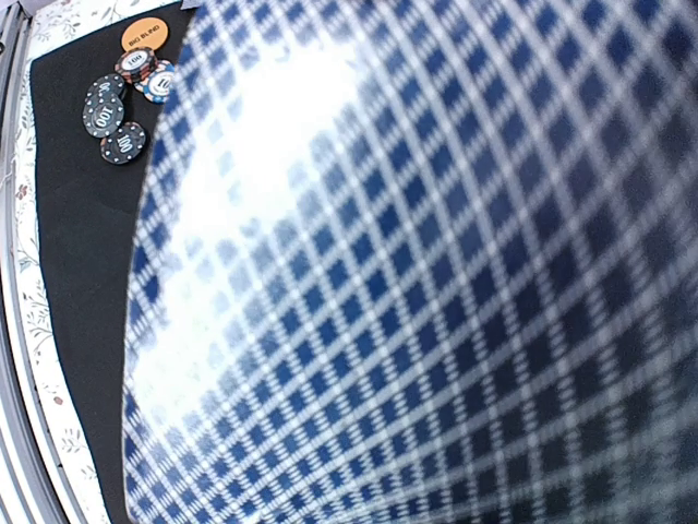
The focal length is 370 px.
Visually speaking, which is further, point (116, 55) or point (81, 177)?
point (116, 55)

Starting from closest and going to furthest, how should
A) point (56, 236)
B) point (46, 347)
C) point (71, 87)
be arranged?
point (46, 347) → point (56, 236) → point (71, 87)

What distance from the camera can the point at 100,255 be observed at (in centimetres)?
22.7

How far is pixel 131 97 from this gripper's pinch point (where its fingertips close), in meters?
0.327

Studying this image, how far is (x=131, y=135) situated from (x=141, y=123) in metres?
0.017

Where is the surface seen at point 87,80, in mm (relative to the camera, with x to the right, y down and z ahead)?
(-251, -171, 264)

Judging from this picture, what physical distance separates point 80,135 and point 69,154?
0.019 m

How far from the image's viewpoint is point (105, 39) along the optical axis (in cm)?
27.5

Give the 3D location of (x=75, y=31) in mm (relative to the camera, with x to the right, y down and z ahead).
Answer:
(-316, -262, 288)

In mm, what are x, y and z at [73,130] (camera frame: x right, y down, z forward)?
(-244, -114, 250)

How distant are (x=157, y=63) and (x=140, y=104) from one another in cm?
4.6

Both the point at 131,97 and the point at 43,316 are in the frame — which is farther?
the point at 131,97

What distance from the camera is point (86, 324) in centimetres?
21.2

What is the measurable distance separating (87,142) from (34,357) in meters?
0.179

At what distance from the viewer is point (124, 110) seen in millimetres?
264

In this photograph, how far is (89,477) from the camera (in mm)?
183

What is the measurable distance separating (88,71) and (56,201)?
141 mm

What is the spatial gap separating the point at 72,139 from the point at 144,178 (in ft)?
0.311

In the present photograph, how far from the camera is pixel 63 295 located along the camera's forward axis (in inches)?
8.44

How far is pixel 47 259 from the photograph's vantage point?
8.62 inches

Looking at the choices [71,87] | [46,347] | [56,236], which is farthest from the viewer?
[71,87]

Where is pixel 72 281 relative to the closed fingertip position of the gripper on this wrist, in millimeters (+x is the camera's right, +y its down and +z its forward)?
(-204, -37, 125)

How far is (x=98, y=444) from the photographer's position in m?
0.189

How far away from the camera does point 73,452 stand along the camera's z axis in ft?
0.609
